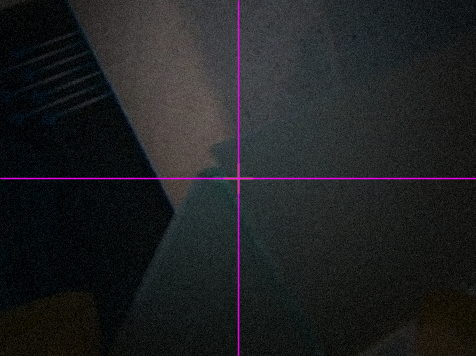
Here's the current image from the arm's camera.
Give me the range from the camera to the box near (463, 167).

Approximately 10.7 cm.

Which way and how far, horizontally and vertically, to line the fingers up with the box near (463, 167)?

3.9 cm right, then 1.5 cm up.

